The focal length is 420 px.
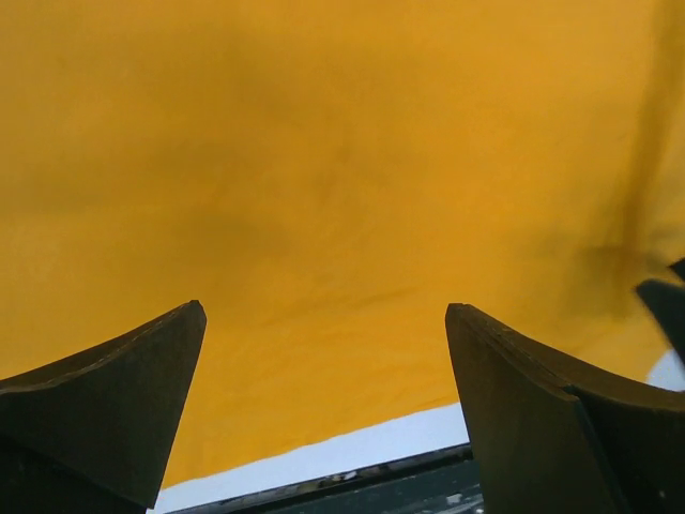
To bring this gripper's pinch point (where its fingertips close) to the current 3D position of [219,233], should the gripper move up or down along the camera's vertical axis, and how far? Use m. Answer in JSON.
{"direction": "up", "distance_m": 0.033}

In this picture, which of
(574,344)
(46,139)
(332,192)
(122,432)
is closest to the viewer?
(122,432)

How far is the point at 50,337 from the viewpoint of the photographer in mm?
204

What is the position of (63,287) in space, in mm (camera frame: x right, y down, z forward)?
(-133, 12, 196)

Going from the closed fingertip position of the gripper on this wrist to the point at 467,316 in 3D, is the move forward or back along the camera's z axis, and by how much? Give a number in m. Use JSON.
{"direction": "back", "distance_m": 0.021}

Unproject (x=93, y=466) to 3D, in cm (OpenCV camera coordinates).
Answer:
(-5.0, 4.0, 8.2)

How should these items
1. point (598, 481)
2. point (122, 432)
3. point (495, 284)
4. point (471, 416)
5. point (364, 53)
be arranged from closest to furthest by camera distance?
point (598, 481)
point (122, 432)
point (471, 416)
point (364, 53)
point (495, 284)

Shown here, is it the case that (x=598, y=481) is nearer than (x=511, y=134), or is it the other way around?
(x=598, y=481)

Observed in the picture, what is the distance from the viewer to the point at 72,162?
17.5cm

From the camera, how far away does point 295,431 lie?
0.292 meters

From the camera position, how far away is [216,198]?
204mm

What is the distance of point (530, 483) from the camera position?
8.6 cm

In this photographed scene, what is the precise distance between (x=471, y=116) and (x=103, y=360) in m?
0.216

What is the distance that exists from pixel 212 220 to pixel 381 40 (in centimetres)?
12.0

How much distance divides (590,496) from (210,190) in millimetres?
184

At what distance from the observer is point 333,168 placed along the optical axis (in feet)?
0.719

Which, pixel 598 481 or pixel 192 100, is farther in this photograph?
pixel 192 100

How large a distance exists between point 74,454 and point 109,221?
0.457ft

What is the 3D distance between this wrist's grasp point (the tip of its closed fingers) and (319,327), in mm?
114

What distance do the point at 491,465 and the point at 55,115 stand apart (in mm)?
200

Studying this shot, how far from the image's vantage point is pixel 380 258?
0.837 feet

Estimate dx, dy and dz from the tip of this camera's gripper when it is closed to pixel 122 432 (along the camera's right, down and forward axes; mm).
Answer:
(-44, 19, -56)

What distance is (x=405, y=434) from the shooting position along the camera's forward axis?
1.116ft

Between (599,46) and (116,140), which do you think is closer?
(116,140)

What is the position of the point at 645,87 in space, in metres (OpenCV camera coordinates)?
(0.198, -0.115, 0.273)

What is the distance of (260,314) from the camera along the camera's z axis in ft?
0.791

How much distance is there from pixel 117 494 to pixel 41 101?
152mm
